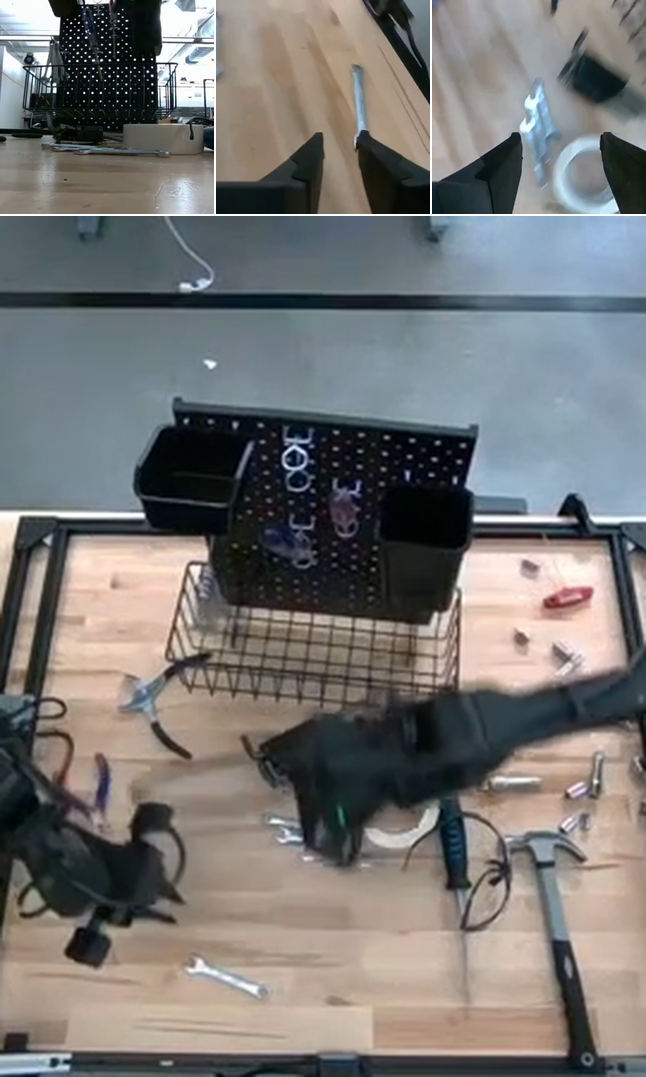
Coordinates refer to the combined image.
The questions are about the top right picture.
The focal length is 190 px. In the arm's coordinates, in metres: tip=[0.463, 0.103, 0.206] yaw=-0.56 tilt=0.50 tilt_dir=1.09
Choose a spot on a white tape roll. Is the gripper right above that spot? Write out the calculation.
White tape roll: pixel (579, 172)
Spot straight below the gripper: (556, 136)
Gap right in the picture ~ 0.037 m
Gap up in the picture ~ -0.059 m
Picture right, in the arm's axes = (cos(yaw), sin(yaw)) = (cos(-0.56), sin(-0.56)) = (0.847, -0.531)
Picture up, in the arm's axes = (-sin(yaw), cos(yaw)) = (0.531, 0.847)
Move = gap right * picture right + gap up * picture up = 0.037 * (0.847, -0.531) + (-0.059) * (0.531, 0.847) = (0.000, -0.070) m
Target = tip + move = (0.463, 0.103) + (0.000, -0.070) = (0.463, 0.033) m
Distance to move = sqrt(0.000**2 + (-0.070)**2) = 0.070 m
Lined up (within 0.02 m)? 0.070 >= 0.02, so no
